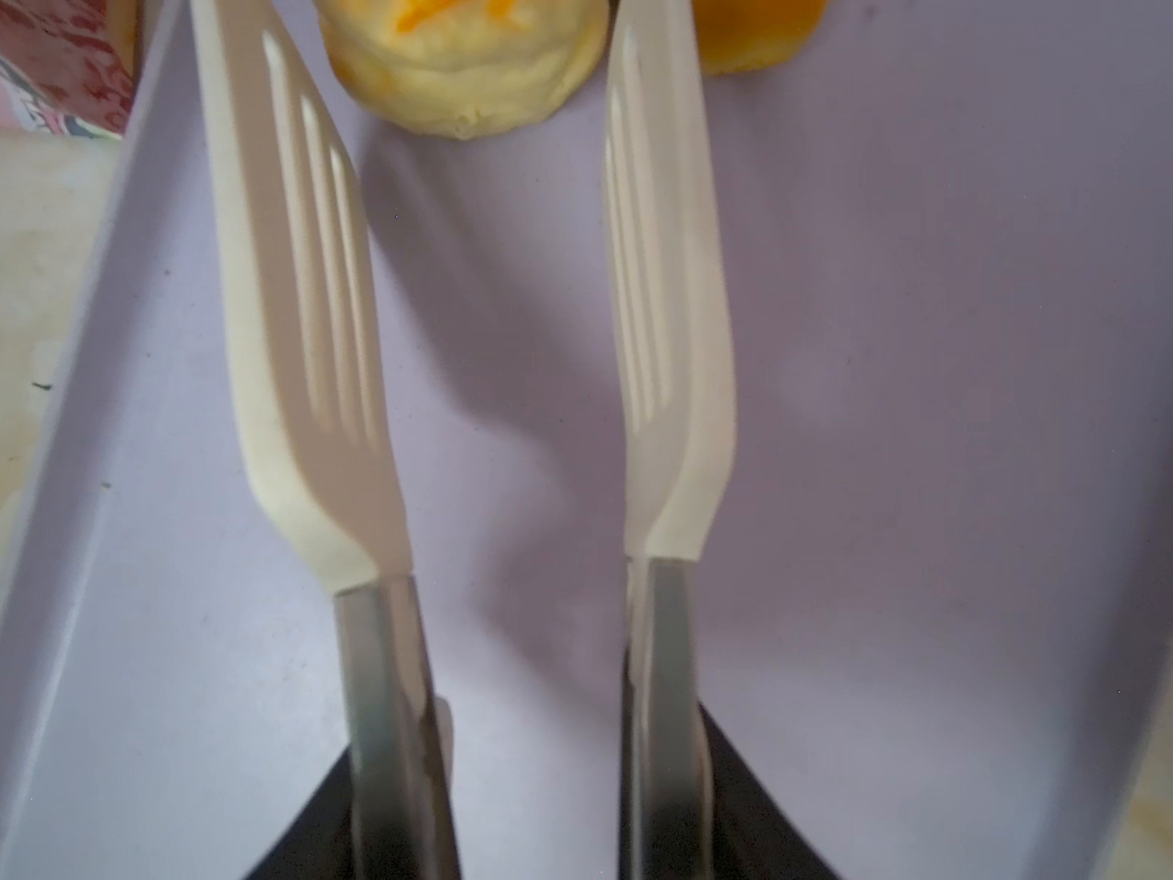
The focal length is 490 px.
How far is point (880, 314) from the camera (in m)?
0.125
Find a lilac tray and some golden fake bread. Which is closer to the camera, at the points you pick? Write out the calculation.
Lilac tray: at (885, 382), depth ~ 12.6 cm
Golden fake bread: at (465, 61), depth ~ 8.9 cm
Depths: 8.9 < 12.6
Answer: golden fake bread
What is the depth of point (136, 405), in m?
0.117
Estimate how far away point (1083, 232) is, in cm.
12.7
